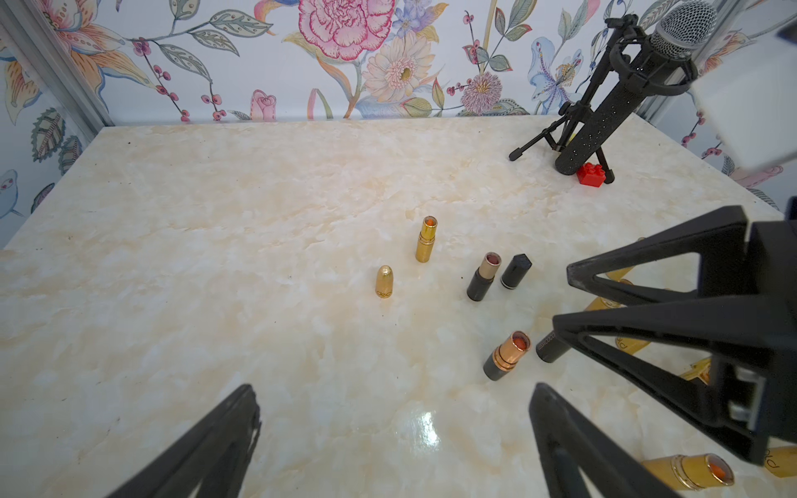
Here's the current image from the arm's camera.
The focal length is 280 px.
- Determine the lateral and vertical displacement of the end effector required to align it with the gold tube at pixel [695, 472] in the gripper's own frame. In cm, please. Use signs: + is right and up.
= (20.7, -13.1)
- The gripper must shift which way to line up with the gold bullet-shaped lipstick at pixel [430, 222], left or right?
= right
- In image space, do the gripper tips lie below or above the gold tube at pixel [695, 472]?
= above
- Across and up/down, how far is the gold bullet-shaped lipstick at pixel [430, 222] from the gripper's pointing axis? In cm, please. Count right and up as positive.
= (4.0, -3.4)
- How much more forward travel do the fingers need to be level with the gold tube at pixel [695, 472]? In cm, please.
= 4.2
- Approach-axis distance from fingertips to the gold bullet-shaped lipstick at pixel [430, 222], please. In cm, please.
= 22.6
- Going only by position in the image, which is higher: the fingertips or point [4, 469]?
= the fingertips
